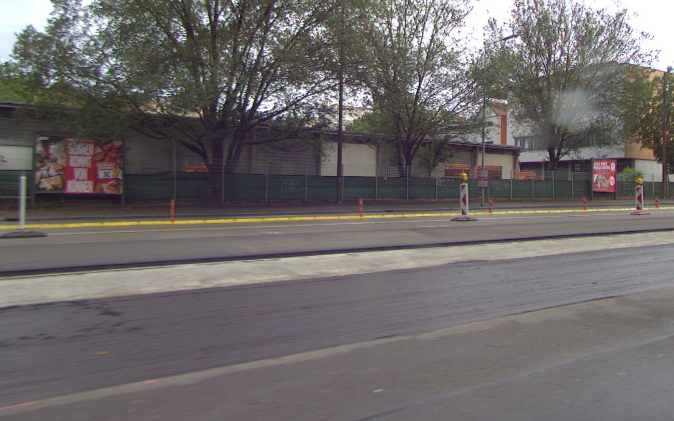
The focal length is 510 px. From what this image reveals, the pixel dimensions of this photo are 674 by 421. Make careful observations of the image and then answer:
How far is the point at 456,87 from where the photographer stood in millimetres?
32574

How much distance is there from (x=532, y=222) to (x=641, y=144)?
52411mm

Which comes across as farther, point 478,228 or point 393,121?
point 393,121

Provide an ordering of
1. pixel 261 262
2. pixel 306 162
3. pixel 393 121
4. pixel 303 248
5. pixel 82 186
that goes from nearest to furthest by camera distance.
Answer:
pixel 261 262
pixel 303 248
pixel 82 186
pixel 393 121
pixel 306 162

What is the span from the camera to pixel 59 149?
22883 mm

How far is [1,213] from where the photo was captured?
62.4 ft

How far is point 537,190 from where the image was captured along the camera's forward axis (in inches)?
1601

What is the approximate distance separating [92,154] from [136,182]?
7.80ft

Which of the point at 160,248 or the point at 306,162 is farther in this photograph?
the point at 306,162

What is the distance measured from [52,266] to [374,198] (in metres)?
25.4

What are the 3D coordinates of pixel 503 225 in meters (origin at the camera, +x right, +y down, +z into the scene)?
(4.62, 0.39, 14.30)

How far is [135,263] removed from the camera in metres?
8.16

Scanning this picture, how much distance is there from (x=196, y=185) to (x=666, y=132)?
192ft

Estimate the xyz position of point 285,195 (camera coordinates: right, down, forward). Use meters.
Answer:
(-2.96, -0.85, 29.25)

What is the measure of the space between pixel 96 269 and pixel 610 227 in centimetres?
1381

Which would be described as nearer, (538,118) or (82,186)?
(82,186)

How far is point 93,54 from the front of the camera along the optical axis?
69.7 ft

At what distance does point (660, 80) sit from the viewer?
49075 mm

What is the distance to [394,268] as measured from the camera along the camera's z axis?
8.47 meters

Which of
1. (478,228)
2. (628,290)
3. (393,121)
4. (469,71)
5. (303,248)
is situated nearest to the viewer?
(628,290)

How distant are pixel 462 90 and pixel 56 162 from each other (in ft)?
74.8

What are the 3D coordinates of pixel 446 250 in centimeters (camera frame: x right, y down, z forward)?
(224, 78, 1055)

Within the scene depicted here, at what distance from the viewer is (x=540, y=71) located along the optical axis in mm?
39087
